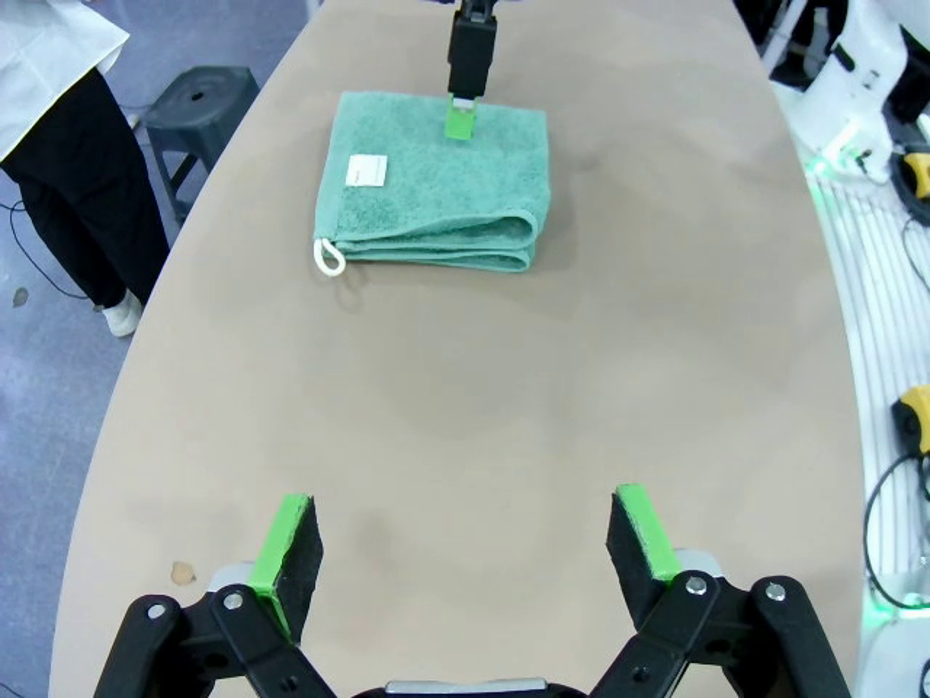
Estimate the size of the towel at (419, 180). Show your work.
Actual size ~ 18.3 cm
Edge pixels: (324, 174), (549, 190)
Apparent size = sqrt((549 - 324)**2 + (190 - 174)**2) = 226 px
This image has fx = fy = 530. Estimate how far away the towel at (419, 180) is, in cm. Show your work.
Distance from the camera = focal length * actual size / apparent size = 530 * 18.3 / 226 = 42.9 cm
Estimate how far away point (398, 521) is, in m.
0.32
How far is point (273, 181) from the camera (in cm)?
43.1
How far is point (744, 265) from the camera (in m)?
0.41
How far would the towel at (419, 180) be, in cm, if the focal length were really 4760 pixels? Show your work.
Distance from the camera = focal length * actual size / apparent size = 4760 * 18.3 / 226 = 385.4 cm
